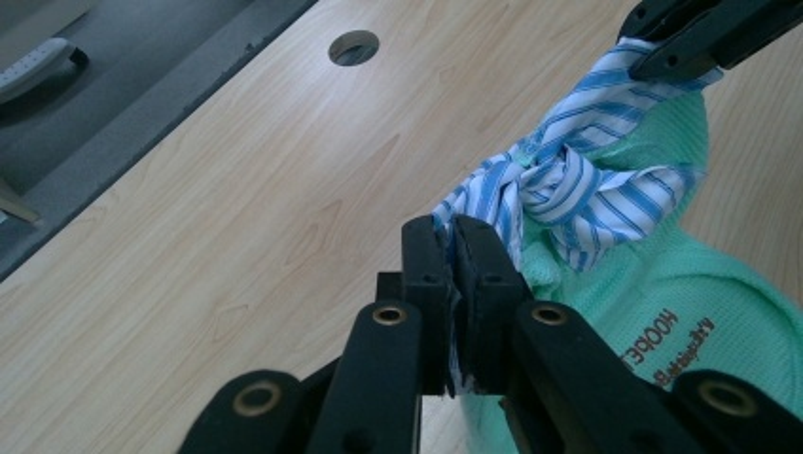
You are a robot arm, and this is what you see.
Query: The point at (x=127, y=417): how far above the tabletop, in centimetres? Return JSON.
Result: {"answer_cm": 0.0}
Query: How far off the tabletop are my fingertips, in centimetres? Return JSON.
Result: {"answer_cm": 14.8}
